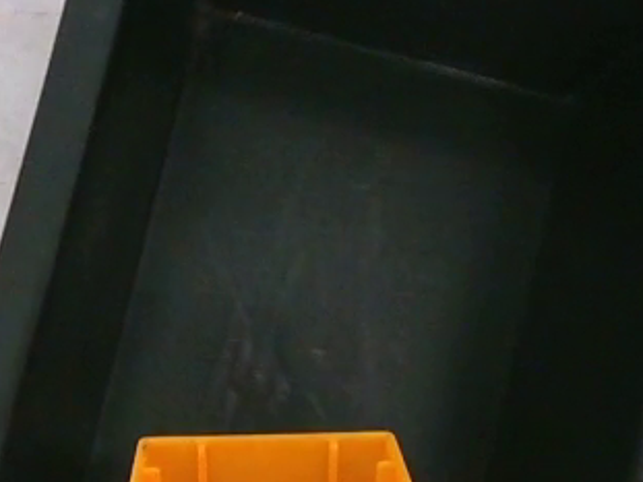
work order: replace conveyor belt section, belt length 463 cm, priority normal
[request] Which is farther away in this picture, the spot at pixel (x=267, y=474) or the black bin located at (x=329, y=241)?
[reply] My answer is the black bin located at (x=329, y=241).
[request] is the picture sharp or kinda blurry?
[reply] a bit blurry
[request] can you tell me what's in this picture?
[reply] it's a look down into a dark, mostly empty bin, with a bright orange plastic piece poking in at the bottom edge.
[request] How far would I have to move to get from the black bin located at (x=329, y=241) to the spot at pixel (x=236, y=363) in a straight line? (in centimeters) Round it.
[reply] About 4 centimeters, straight-line.
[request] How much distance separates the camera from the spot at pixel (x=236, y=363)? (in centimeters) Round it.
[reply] Its depth is about 20 centimeters.
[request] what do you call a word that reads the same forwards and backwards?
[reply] a word like that is called a palindrome.
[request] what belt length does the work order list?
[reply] the work order lists a belt length of 463 cm.
